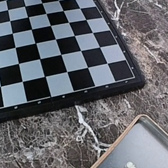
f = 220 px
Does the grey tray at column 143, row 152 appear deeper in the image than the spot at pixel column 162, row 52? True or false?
False.

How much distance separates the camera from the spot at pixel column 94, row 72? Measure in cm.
31.4 cm.

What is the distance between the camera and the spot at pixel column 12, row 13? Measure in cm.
35.9 cm.

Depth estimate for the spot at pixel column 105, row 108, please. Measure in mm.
304 mm.

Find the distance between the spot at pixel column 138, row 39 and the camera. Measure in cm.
38.1 cm.

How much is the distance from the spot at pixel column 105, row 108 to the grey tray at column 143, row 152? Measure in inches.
3.2 in.

